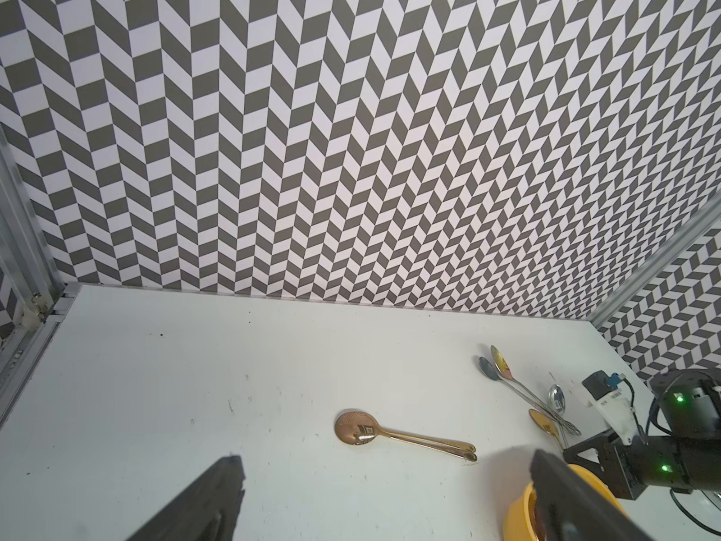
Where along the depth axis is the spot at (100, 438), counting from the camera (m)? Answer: 0.315 m.
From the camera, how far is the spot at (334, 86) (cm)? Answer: 36.4 cm.
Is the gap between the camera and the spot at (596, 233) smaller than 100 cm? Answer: Yep.
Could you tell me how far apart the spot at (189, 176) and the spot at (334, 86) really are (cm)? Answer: 20.8 cm.
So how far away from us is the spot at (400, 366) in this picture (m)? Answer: 0.513 m.
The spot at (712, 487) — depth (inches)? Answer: 11.8 in.
